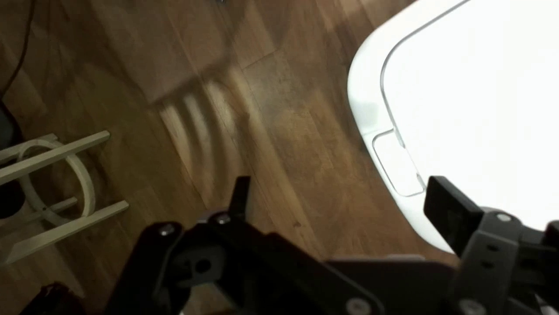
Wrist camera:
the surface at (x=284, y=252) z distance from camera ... 9cm
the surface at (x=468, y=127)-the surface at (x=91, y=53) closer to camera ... The surface at (x=468, y=127)
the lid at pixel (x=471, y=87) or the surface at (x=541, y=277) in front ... The surface at (x=541, y=277)
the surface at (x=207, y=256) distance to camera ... 11cm
